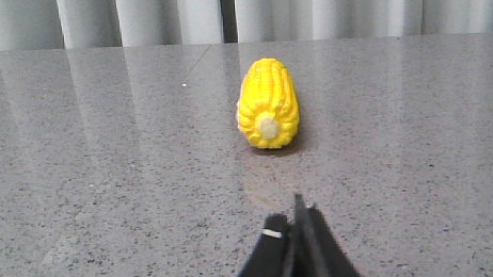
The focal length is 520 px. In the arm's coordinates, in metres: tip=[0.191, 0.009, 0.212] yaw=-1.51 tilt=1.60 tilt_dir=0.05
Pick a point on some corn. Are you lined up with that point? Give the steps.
Corn: at (267, 115)
Spot straight below the gripper: below the image
Gap right in the image ≈ -0.025 m
Gap up in the image ≈ 0.270 m
Image right, in the arm's axes = (cos(yaw), sin(yaw)) = (cos(-1.51), sin(-1.51)) = (0.061, -0.998)
Image up, in the arm's axes = (-sin(yaw), cos(yaw)) = (0.998, 0.061)
Move = gap right × image right + gap up × image up = -0.025 × (0.061, -0.998) + 0.270 × (0.998, 0.061) = (0.268, 0.041) m
Goal = tip + move = (0.191, 0.009) + (0.268, 0.041) = (0.459, 0.050) m
Length of the move = √(0.268² + 0.041²) = 0.271 m
Lined up (within 0.02 m)? 0.271 ≥ 0.02, so no
